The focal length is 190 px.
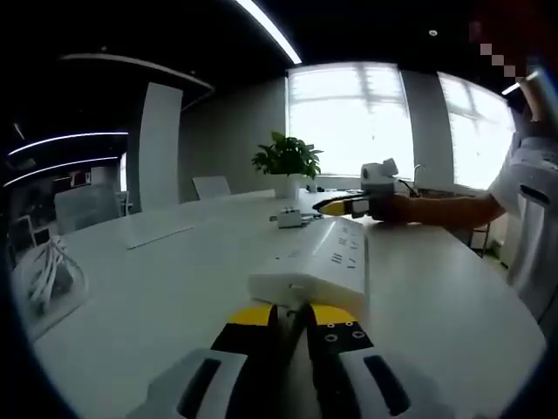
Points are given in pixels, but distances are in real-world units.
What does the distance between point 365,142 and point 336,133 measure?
471 millimetres

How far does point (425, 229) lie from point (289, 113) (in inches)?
115.59

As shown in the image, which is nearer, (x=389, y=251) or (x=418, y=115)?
(x=389, y=251)

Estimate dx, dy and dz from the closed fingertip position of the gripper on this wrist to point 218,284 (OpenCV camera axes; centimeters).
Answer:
(-5.7, 0.6, 2.1)

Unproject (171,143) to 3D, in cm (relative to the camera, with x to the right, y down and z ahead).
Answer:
(-163.9, -106.7, 208.8)

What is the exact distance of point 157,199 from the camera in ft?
6.53

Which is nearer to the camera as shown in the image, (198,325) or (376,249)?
(198,325)

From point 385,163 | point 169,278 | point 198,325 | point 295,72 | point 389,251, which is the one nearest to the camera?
point 198,325

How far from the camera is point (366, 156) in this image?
2.43 m

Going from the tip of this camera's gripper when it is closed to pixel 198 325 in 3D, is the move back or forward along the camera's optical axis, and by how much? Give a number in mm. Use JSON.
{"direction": "back", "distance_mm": 30}

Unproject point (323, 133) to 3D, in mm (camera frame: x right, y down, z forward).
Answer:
(555, -1298, 2581)

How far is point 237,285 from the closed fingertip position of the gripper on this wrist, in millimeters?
48

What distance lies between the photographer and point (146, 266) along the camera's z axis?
15.6 centimetres

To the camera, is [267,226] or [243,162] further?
[243,162]

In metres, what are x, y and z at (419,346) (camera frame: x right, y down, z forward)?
(0.080, 0.077, 0.068)

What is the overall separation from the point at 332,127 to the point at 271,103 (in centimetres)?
110.8

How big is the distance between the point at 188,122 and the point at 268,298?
14.037 ft

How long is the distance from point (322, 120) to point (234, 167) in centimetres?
166.8

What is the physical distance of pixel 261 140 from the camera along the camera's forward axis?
2832 millimetres

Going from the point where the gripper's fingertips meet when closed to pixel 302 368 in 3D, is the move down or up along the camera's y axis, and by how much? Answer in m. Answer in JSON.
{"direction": "down", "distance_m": 0.026}

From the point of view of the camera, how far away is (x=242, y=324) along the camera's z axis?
82 mm

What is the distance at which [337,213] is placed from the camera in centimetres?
33.7

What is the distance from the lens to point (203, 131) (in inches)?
122.61

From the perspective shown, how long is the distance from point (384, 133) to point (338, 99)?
894mm

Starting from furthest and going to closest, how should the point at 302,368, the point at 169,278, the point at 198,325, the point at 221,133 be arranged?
1. the point at 221,133
2. the point at 169,278
3. the point at 198,325
4. the point at 302,368

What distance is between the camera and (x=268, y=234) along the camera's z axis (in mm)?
296

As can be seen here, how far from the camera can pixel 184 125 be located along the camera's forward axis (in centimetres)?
320.4
